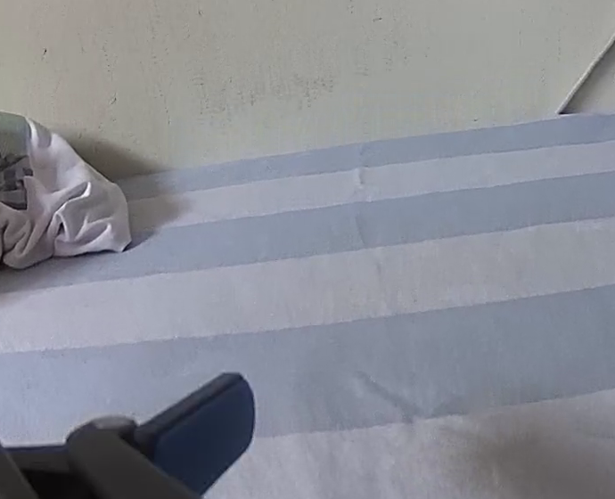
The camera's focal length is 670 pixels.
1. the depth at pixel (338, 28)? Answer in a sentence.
Pixel (338, 28) sits 44.9 cm from the camera.
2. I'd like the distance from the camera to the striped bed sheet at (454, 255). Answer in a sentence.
Relative to the camera, the striped bed sheet at (454, 255) sits at a depth of 29.5 cm.
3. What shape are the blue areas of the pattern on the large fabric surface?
Long, straight bands
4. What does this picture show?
A striped blue and white sheet lies against a pale wall, with a bunched-up white cloth at the left and part of a dark gripper at the bottom.
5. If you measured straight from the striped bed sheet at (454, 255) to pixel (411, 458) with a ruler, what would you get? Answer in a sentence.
In the real scene, the striped bed sheet at (454, 255) and pixel (411, 458) are separated by 12.5 cm, point to point.
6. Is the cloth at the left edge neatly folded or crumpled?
It is crumpled.
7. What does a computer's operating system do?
It manages the computer's hardware and lets other programs run.
